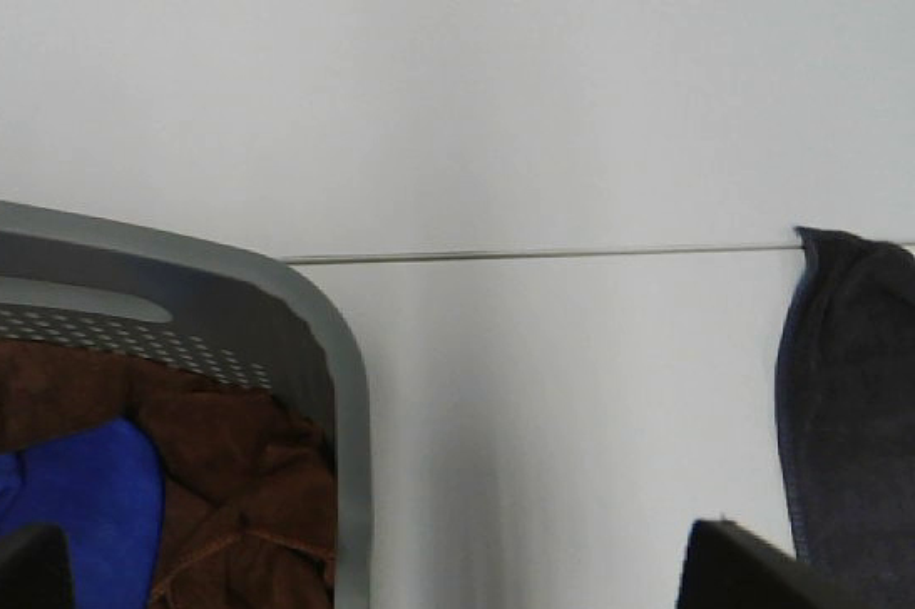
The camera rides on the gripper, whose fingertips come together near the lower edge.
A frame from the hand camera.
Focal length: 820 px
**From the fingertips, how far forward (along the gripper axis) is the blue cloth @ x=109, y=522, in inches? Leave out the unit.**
7.7

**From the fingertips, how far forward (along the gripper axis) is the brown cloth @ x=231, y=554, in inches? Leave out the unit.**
8.1

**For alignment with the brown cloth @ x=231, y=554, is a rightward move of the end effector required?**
nope

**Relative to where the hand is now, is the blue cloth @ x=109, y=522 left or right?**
left

